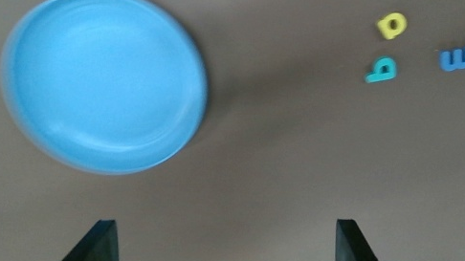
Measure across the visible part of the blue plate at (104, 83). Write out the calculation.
Real span: about 19.8 cm
Edges: (32, 9), (175, 152)
Apparent span = sqrt((175 - 32)^2 + (152 - 9)^2) = 202 px
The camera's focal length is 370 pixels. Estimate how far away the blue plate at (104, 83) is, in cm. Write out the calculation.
Depth = focal length * real span / apparent span = 370 * 19.8 / 202 = 36.3 cm
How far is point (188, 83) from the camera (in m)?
0.392
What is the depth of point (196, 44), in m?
0.391
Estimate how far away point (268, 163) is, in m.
0.443
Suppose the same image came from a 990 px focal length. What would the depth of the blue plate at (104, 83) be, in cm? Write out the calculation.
Depth = focal length * real span / apparent span = 990 * 19.8 / 202 = 97.0 cm
